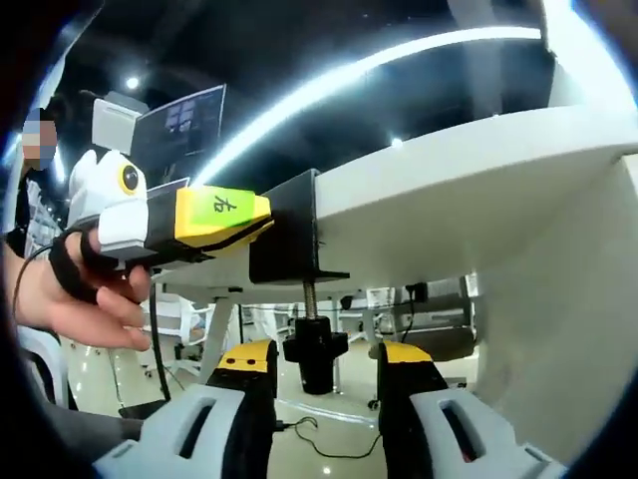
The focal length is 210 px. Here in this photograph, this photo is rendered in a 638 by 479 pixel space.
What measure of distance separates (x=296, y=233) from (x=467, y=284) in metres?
1.23

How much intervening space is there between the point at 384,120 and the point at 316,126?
99.5 centimetres

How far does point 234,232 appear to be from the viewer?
0.09 metres

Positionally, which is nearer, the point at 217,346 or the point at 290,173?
the point at 217,346

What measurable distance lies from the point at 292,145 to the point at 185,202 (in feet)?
11.14

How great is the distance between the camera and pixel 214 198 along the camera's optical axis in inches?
3.33

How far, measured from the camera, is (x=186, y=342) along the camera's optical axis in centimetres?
96.6

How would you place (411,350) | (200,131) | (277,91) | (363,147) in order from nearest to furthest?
(411,350) < (200,131) < (277,91) < (363,147)

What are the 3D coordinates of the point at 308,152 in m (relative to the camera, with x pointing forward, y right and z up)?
(3.248, -0.342, 1.454)

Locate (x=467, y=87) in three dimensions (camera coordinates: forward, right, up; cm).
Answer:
(182.2, 187.4, 208.6)

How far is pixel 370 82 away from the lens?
6.685ft

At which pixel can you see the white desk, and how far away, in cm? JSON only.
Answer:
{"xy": [470, 175], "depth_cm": 6.3}

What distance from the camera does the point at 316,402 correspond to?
1.05 m

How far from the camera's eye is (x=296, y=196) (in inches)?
4.09

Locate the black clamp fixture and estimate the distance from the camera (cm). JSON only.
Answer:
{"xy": [289, 232], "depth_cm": 10.2}

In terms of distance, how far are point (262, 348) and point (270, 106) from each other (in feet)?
9.79

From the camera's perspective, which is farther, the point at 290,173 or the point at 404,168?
the point at 290,173

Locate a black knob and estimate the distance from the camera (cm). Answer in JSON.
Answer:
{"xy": [314, 357], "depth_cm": 9.6}

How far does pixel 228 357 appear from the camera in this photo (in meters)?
0.08

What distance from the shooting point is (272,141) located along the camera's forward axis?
2.95 meters
